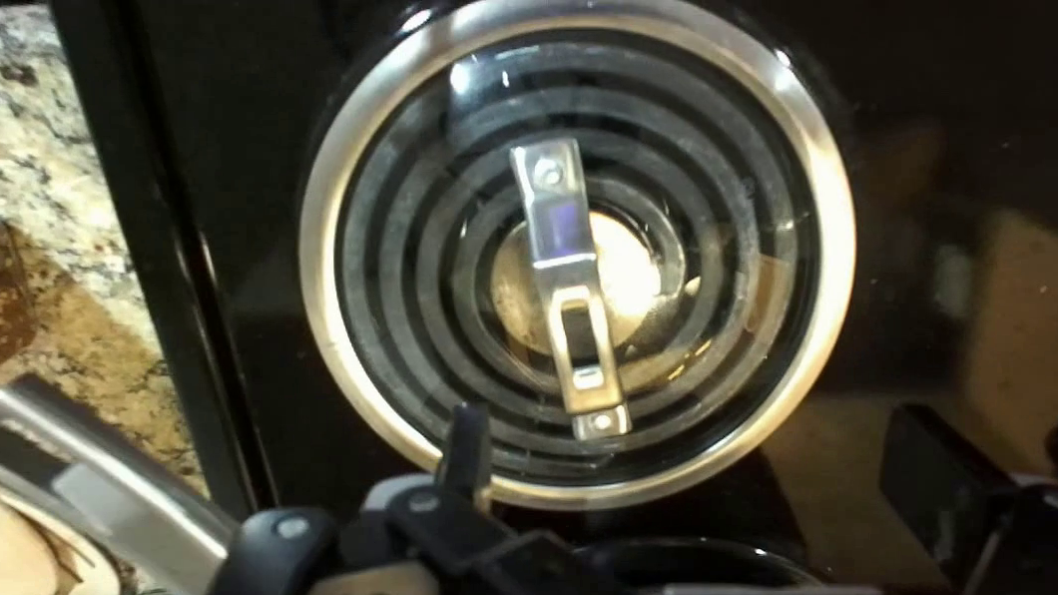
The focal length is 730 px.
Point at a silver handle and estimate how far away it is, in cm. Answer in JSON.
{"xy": [547, 161], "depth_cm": 20.7}
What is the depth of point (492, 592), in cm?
9.0
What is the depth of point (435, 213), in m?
0.23
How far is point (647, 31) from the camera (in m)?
0.20
